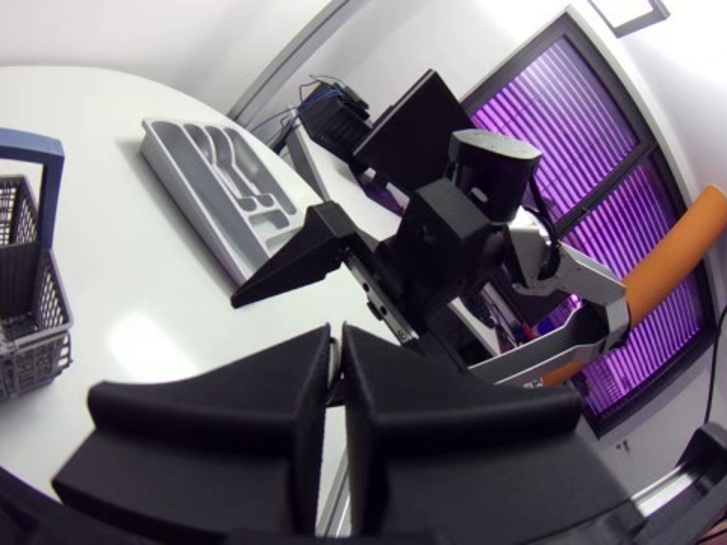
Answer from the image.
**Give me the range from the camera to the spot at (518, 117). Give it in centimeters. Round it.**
208 centimeters

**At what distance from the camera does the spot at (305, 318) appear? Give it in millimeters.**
578 millimeters

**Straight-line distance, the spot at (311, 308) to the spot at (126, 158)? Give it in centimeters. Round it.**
42 centimeters

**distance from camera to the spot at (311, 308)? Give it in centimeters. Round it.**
61 centimeters

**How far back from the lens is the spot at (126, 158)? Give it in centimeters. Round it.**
44 centimeters

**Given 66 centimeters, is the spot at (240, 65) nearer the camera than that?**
No

